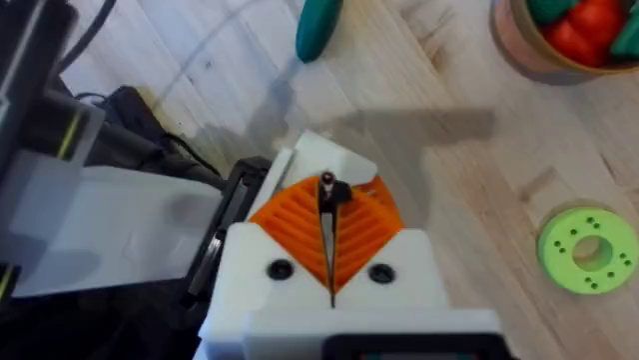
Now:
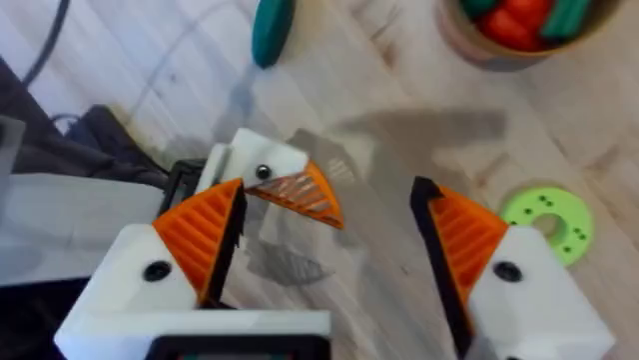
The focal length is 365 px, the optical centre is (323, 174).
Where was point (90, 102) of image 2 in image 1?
[118, 83]
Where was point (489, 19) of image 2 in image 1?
[554, 30]
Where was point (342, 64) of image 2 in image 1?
[389, 64]
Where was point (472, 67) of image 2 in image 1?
[525, 78]
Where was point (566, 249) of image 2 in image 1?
[610, 274]
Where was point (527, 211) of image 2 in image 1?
[573, 231]
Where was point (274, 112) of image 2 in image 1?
[312, 109]
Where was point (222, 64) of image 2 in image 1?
[261, 55]
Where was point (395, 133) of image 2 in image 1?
[438, 140]
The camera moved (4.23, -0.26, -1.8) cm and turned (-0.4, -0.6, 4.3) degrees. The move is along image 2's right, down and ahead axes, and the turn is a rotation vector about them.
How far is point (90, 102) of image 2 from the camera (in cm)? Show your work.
Same point in image 1: (118, 83)
Lens distortion: small
Corrected for the turn = (118, 83) rotated by (0.4, 0.6, -4.3) degrees = (116, 96)
Shift in x = 116 − 90 = 26 px
Pixels from centre = 116 − 323 = -207 px
Depth = (focal length × move right − pixels from centre × move ahead) ÷ shift = (365 × 4.23 − (-207) × (-1.8)) ÷ 26 = (1543.95 − 372.6) ÷ 26 = 1171.35 ÷ 26 = 45.1 cm
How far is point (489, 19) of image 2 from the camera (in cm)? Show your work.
Same point in image 1: (554, 30)
Lens distortion: small
Corrected for the turn = (554, 30) rotated by (0.4, 0.6, -4.3) degrees = (548, 9)
Shift in x = 548 − 489 = 59 px
Pixels from centre = 548 − 323 = 225 px
Depth = (focal length × move right − pixels from centre × move ahead) ÷ shift = (365 × 4.23 − 225 × (-1.8)) ÷ 59 = (1543.95 − (-405)) ÷ 59 = 1948.95 ÷ 59 = 33.0 cm
